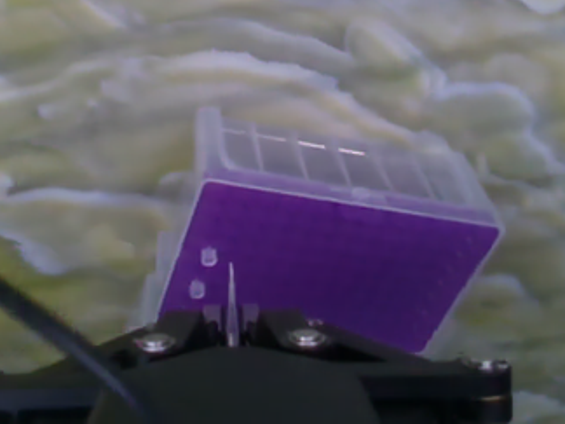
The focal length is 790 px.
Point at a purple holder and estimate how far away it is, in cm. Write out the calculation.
Position in the image: (351, 225)
Edges: (192, 212), (483, 261)
Apparent size = √((483 − 192)² + (261 − 212)²) = 295 px
Real size ≈ 11.9 cm
Distance from the camera = focal length × real size ÷ apparent size = 790 × 11.9 ÷ 295 = 31.9 cm
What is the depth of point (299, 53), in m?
0.30
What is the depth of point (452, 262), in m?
0.31
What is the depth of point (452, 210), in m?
0.30
